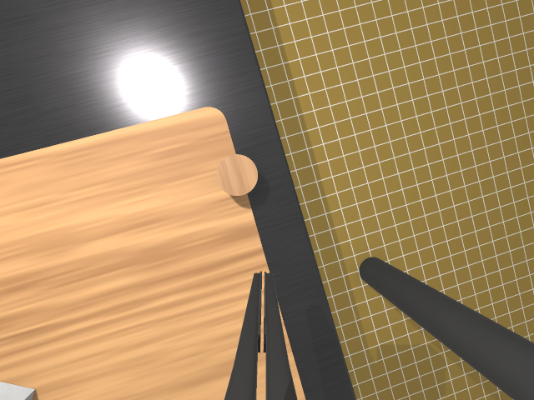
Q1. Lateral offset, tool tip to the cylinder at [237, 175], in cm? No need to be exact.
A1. Maybe 2 cm to the left.

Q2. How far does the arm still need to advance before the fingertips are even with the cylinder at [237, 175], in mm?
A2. The cylinder at [237, 175]: 81 mm.

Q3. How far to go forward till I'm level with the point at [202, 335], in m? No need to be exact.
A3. I'd say 0.05 m.

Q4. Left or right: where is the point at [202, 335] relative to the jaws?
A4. I'm going with left.

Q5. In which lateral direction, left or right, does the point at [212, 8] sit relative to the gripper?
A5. From what I can see, left.

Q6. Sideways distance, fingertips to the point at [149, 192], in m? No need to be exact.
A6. Probably 0.08 m to the left.

